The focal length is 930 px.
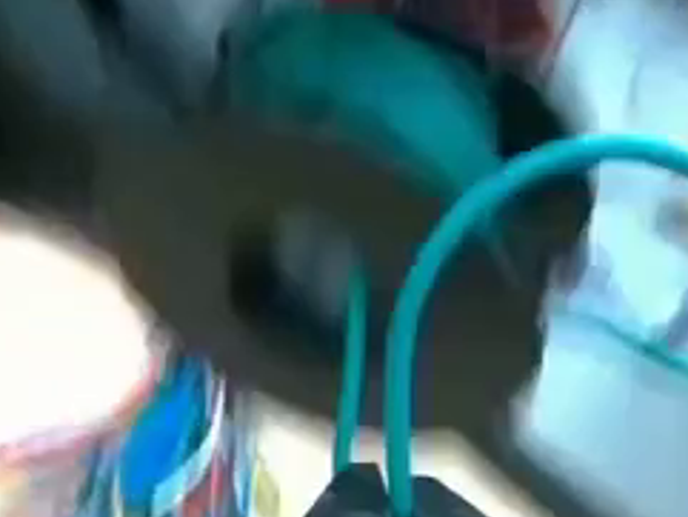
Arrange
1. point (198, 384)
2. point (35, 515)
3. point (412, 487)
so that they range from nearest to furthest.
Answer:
1. point (412, 487)
2. point (35, 515)
3. point (198, 384)

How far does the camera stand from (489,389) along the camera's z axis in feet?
0.466

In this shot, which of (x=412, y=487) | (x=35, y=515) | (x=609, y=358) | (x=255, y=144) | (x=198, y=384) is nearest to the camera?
(x=412, y=487)

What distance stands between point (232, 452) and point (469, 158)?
0.274 m

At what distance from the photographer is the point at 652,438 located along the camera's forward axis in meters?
2.029

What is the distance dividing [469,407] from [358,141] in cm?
4.7

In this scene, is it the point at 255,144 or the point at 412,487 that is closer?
the point at 412,487

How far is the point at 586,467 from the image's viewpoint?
1848 millimetres

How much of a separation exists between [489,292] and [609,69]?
13.945ft

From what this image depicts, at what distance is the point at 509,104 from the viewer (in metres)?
0.138

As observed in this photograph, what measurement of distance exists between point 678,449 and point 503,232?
6.752 feet

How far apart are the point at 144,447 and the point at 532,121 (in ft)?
0.895

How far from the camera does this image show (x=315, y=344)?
14.5cm

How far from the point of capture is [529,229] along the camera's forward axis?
0.431 feet

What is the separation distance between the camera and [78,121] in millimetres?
146

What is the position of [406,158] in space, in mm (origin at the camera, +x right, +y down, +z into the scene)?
(8, -13, 126)

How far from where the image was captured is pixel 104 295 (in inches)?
19.03

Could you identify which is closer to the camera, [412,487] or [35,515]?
[412,487]

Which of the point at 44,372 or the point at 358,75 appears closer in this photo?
the point at 358,75

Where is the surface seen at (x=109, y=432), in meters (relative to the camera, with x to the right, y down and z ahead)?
(-0.098, 0.073, 0.378)

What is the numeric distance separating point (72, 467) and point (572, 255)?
27.7 centimetres

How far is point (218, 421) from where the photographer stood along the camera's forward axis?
1.280ft

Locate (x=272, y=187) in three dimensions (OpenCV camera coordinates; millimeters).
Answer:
(-10, -10, 133)
